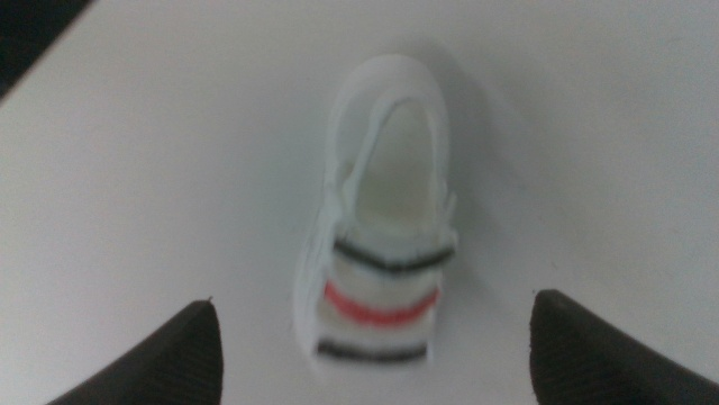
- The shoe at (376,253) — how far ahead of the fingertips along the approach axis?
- 1.9 inches
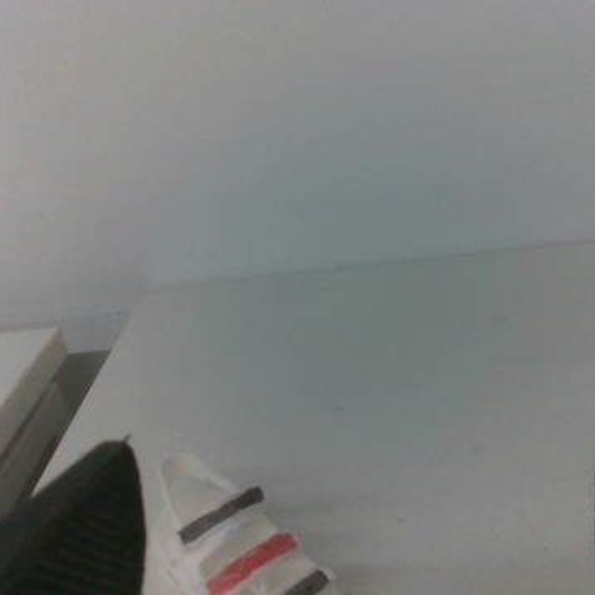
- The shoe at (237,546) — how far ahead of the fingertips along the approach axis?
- 5.5 inches
